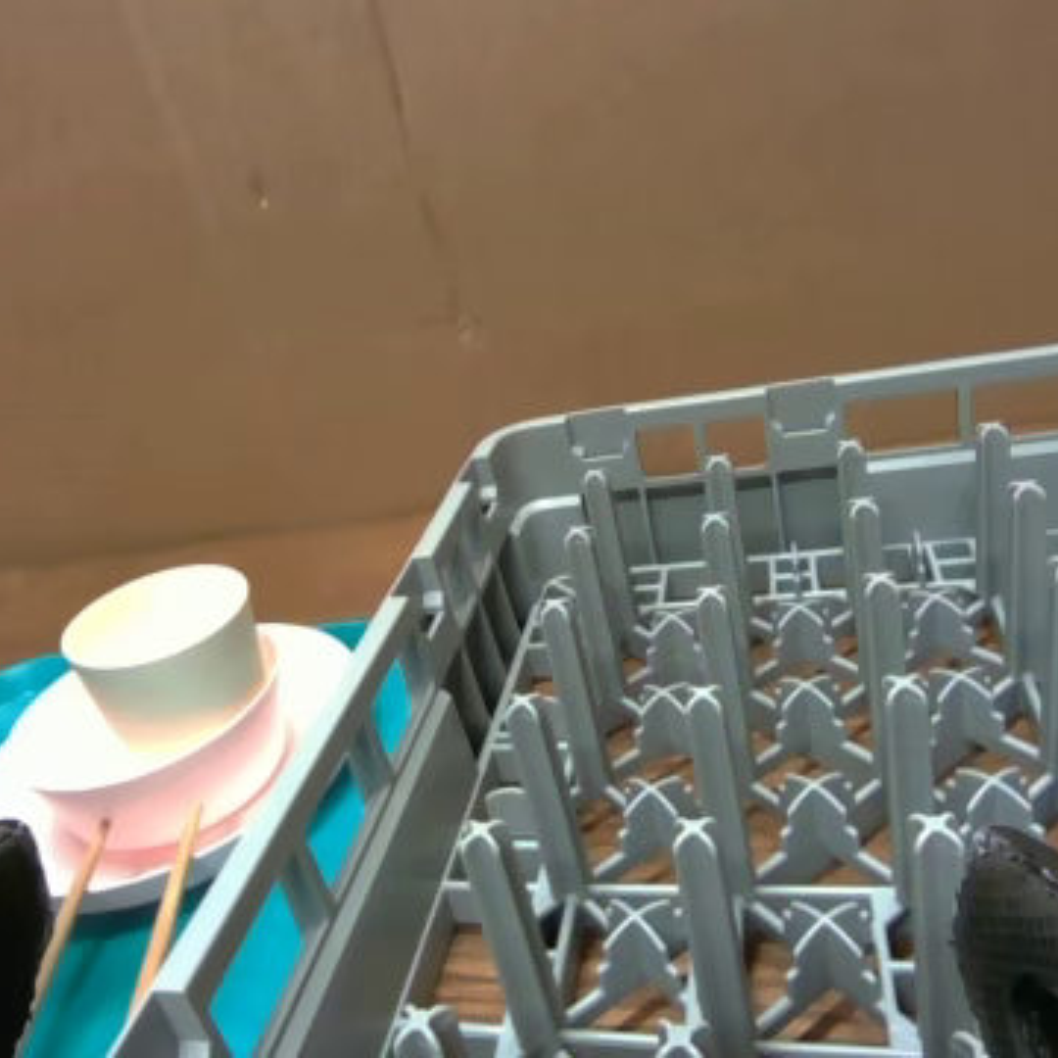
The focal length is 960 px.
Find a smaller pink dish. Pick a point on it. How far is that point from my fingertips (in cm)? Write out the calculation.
Where the fingertips would meet: pixel (495, 875), depth ~ 9.5 cm
Smaller pink dish: pixel (116, 780), depth ~ 36.2 cm
Ahead = object depth - fingertip depth = 36.2 - 9.5 = 26.7 cm
Right of the fingertips ~ -14.5 cm
Down from the fingertips ~ 6.2 cm
Total distance = sqrt(ahead**2 + right**2 + down**2) = sqrt(26.7**2 + (-14.5)**2 + 6.2**2) = 31.0 cm
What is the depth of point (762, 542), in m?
0.461
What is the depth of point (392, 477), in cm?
65.1
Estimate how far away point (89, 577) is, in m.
0.705
